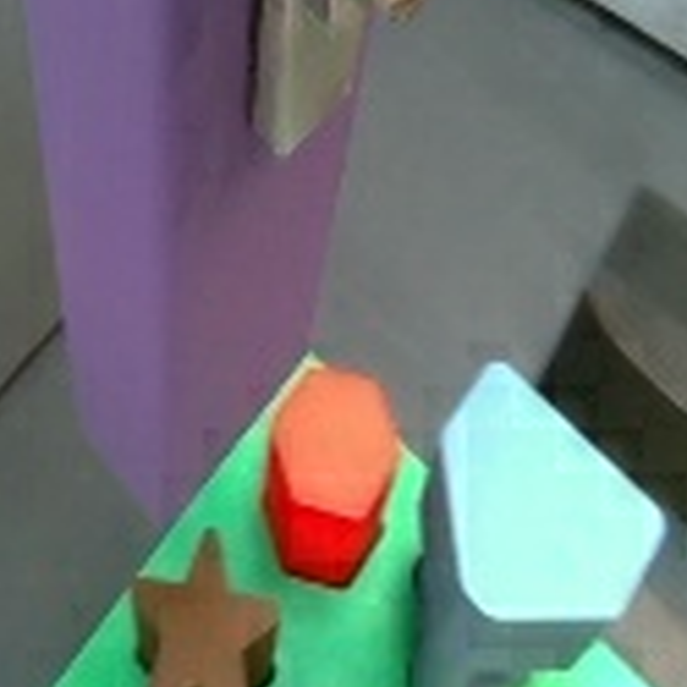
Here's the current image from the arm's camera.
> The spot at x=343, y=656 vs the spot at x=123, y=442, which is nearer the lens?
The spot at x=123, y=442.
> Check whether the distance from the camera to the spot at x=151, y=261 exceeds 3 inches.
Yes.
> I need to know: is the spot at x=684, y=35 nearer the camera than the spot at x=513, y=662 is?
No.
